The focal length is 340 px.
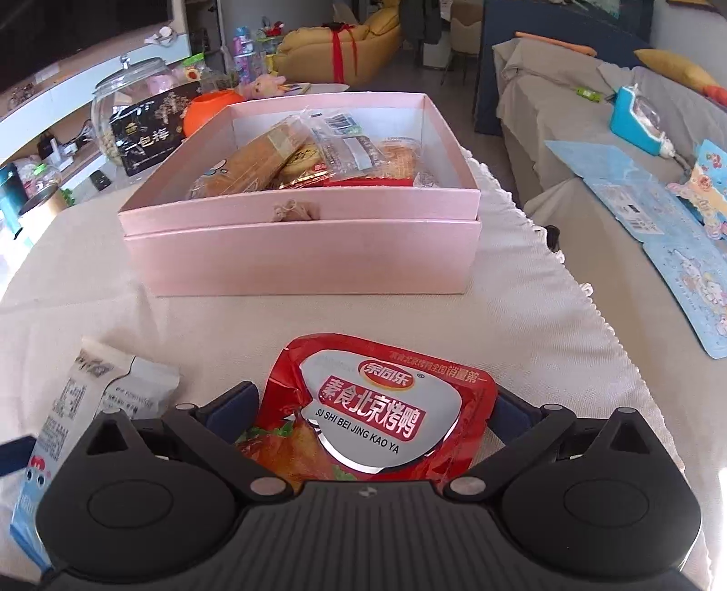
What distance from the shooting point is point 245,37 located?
2.34 meters

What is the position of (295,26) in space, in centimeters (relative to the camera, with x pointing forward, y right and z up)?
(294.5, -87.1, 335.3)

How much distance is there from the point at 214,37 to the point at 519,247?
2939 mm

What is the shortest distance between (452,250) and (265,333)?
0.10 metres

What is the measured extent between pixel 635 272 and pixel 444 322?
0.36 m

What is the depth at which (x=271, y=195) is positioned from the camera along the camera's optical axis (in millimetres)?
144

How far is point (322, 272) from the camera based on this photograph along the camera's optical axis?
175 millimetres

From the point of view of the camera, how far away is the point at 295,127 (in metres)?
0.25

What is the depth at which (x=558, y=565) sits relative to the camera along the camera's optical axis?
0.106 ft

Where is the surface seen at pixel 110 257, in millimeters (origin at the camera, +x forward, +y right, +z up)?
(222, -217, 41)

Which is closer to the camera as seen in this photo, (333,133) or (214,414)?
(214,414)

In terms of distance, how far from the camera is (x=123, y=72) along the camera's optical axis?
1.694ft

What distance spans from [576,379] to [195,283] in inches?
8.58

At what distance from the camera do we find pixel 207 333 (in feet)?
0.57

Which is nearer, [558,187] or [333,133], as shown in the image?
[333,133]

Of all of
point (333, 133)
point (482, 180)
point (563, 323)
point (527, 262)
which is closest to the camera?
point (563, 323)

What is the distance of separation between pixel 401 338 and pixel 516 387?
6.2 cm

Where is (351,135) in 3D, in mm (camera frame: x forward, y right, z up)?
(238, -13, 132)

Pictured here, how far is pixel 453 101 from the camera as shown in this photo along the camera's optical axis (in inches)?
85.53

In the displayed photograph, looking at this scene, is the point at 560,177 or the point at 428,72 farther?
the point at 428,72

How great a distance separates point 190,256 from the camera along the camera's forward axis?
0.543ft

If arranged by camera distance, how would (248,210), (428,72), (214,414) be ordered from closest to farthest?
(214,414) → (248,210) → (428,72)

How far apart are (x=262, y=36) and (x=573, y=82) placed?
3.12 meters
